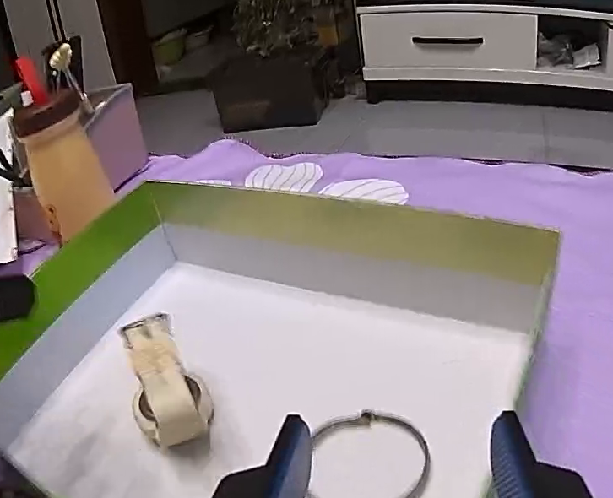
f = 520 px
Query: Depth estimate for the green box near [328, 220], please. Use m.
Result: 0.293 meters or so.
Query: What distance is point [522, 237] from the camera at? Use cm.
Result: Estimated at 23.6 centimeters.
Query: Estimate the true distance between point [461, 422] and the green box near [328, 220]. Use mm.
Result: I'd say 131 millimeters.
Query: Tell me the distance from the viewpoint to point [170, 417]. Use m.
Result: I'd estimate 0.217 meters.
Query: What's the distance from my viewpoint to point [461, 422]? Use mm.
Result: It's 232 millimeters away.
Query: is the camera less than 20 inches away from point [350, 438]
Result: yes
